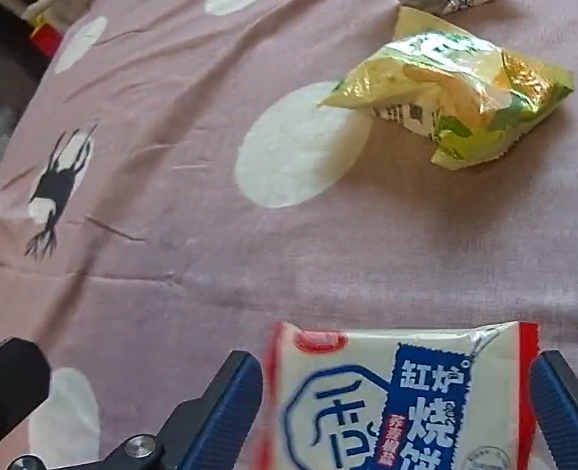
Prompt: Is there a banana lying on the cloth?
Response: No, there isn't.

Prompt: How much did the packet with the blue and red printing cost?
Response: I can't tell the price from this photo.

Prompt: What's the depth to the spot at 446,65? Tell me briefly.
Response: Roughly 15.6 cm from the viewpoint.

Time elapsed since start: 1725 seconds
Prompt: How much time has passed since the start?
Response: 1725 seconds have passed since the start.

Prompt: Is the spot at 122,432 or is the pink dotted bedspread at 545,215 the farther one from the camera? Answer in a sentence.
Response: The spot at 122,432 is the more distant one.

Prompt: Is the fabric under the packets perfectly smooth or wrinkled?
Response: Somewhat wrinkled.

